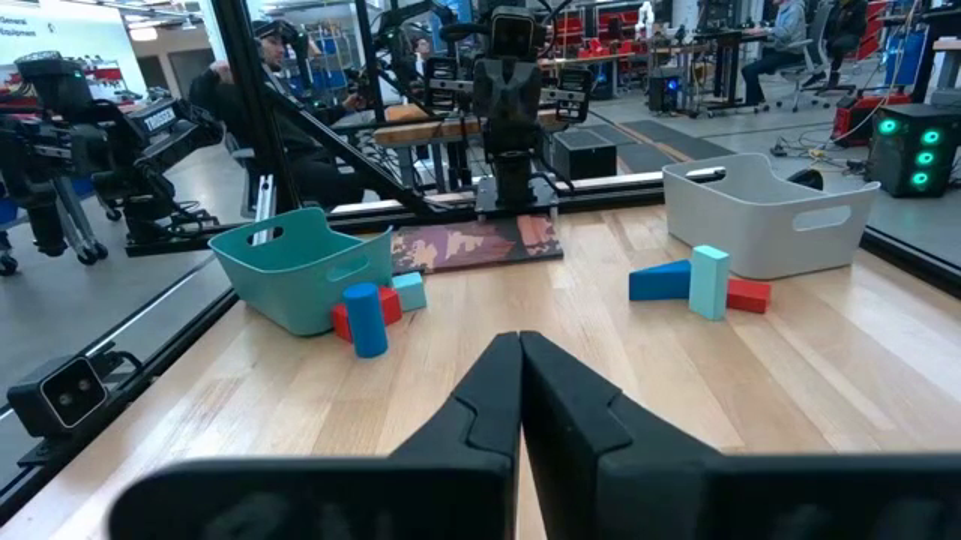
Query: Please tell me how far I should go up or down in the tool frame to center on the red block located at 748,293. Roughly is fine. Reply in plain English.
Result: Shift 12 cm down.
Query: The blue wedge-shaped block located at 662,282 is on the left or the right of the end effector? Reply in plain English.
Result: I'm going with right.
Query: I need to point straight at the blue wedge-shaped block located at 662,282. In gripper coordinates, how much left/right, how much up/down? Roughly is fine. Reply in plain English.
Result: You'd move 16 cm right and 12 cm down.
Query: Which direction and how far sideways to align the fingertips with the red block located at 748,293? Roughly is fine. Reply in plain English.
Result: 23 cm right, more or less.
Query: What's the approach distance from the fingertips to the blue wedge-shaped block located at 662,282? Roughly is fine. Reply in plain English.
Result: I'd say 33 cm.
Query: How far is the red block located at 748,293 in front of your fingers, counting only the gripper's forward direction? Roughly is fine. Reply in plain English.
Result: Still 30 cm.
